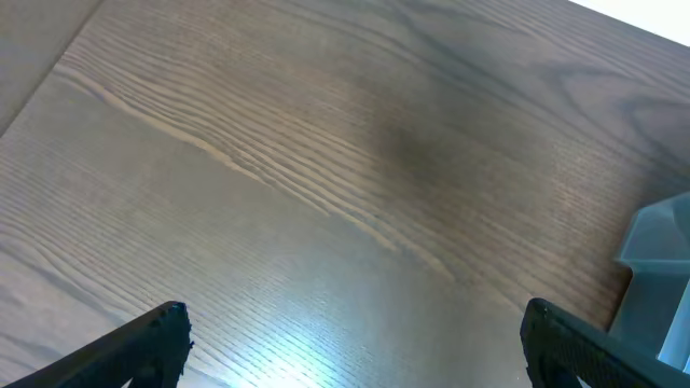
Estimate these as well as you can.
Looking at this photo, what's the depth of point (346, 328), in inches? 13.3 inches
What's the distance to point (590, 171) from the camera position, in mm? 363 millimeters
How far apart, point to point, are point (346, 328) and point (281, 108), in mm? 242 millimeters
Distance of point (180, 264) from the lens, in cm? 35.6 centimeters
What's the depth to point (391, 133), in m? 0.379 meters
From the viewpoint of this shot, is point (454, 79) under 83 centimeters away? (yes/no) yes
